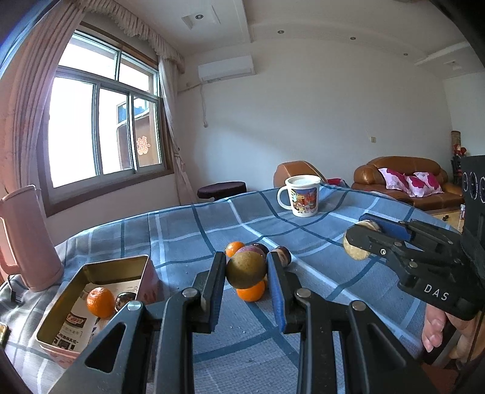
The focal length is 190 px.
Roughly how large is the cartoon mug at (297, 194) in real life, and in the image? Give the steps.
True span ≈ 11.6 cm
Edge pixels: (277, 192), (318, 197)
Apparent span = √((318 - 277)² + (197 - 192)²) = 41 px
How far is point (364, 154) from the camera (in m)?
2.319
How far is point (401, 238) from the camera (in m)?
0.129
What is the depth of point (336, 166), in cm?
244.5
